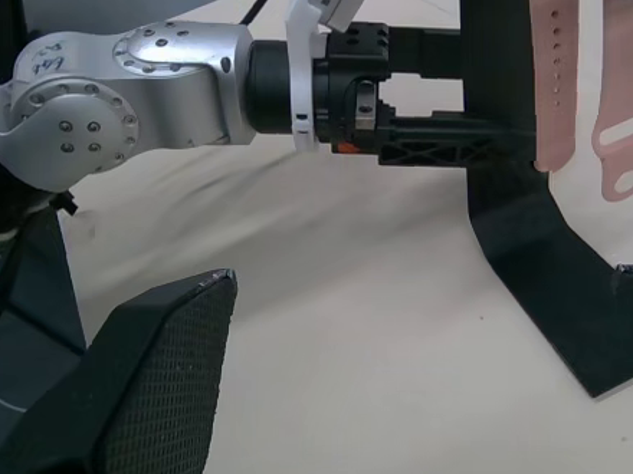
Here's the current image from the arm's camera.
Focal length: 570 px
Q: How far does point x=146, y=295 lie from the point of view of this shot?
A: Point x=146, y=295 has a depth from the camera of 3.4 in.
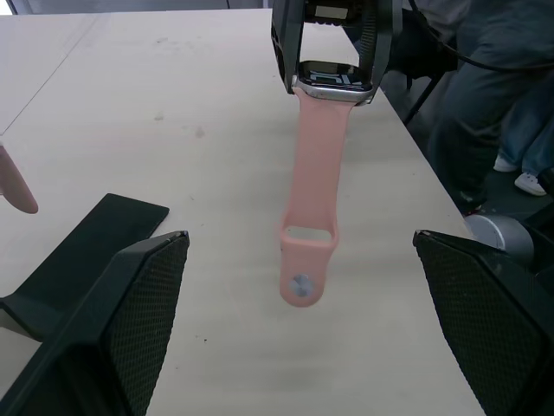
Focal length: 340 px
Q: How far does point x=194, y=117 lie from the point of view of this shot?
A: Point x=194, y=117 has a depth from the camera of 14.4 in.
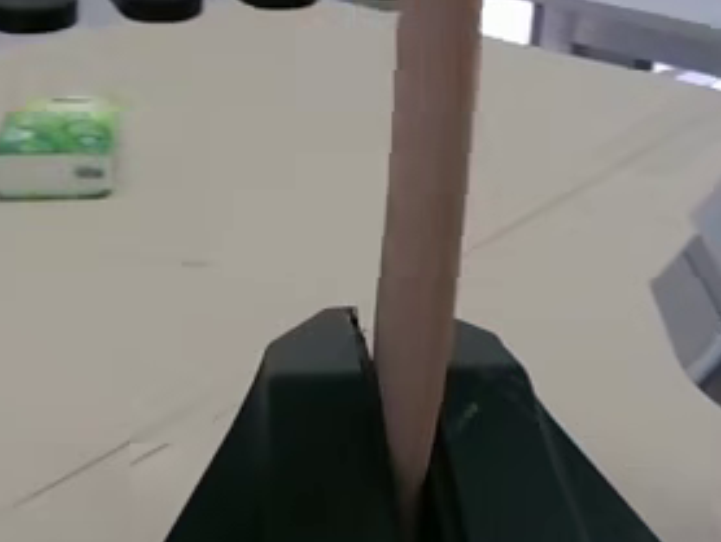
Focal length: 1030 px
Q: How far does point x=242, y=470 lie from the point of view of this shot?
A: Point x=242, y=470 has a depth from the camera of 2.8 in.
